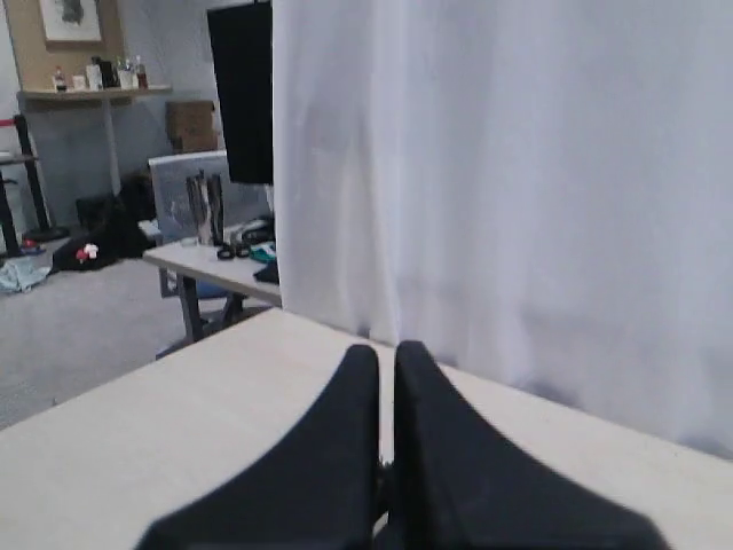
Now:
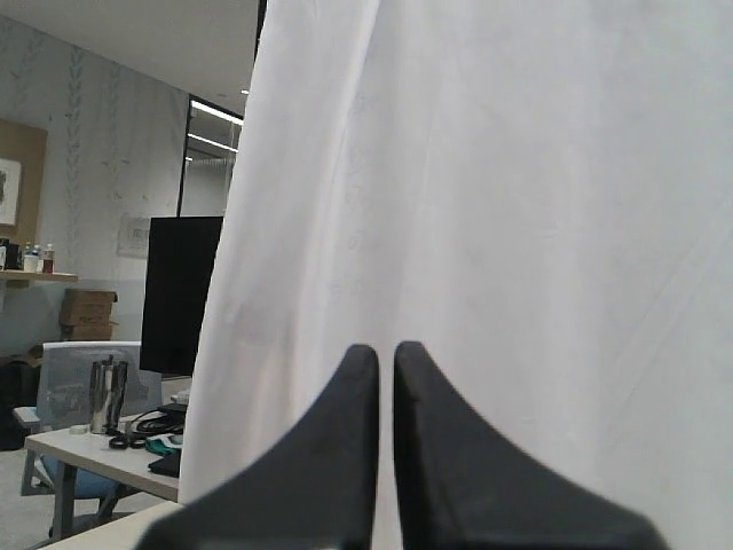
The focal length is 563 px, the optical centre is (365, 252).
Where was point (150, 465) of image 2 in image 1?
[256, 274]
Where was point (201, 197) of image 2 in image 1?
out of view
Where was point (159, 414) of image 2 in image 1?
[261, 223]
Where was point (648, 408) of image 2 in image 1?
out of view
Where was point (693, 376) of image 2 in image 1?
out of view
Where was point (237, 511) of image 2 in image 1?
on the gripper
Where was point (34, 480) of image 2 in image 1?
[170, 284]
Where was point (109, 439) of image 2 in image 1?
[217, 250]
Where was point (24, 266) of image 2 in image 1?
[121, 83]
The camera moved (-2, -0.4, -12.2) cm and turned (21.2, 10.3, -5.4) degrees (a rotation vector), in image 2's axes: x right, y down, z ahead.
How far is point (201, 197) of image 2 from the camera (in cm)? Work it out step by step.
Same point in image 1: out of view, so can't triangulate
Estimated depth ≈ 579.0 cm
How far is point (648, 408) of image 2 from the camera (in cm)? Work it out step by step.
Same point in image 1: out of view, so can't triangulate
Estimated depth ≈ 67.4 cm
